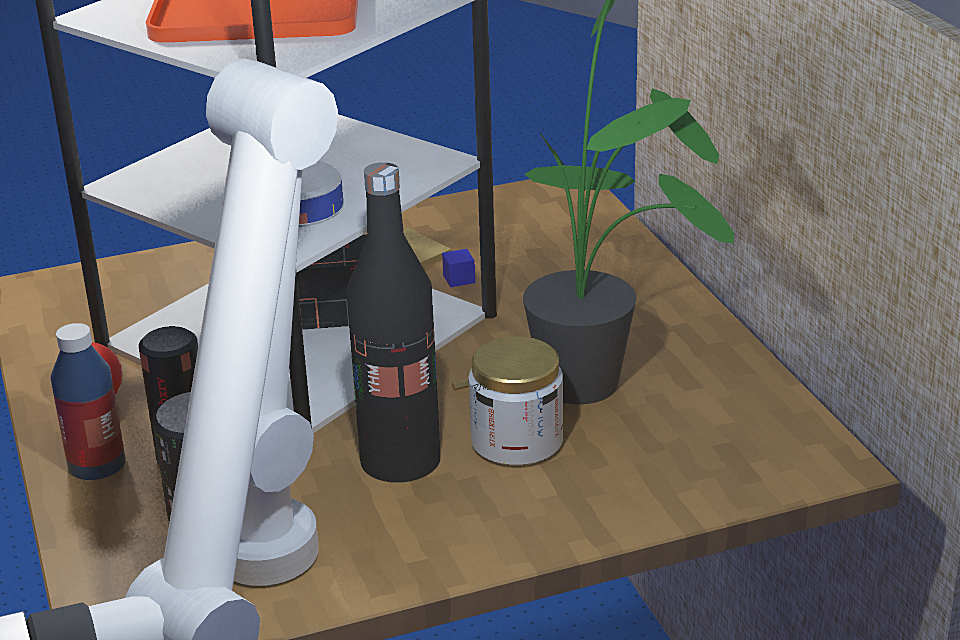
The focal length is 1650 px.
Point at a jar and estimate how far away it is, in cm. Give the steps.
Pixel: (516, 401)
Edges: (516, 336), (516, 465)
Apparent span = 465 − 336 = 129 px
Actual span ≈ 12.1 cm
Depth = focal length × actual span / apparent span = 1650 × 12.1 / 129 = 154.8 cm
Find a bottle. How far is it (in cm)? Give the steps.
Pixel: (86, 406)
Edges: (71, 324), (99, 478)
Apparent span = √((99 − 71)² + (478 − 324)²) = 157 px
Actual span ≈ 15.1 cm
Depth = focal length × actual span / apparent span = 1650 × 15.1 / 157 = 158.7 cm
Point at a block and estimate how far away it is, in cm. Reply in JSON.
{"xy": [458, 267], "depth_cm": 183.1}
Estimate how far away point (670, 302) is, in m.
1.797
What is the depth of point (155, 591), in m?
1.193
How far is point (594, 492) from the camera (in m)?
1.503
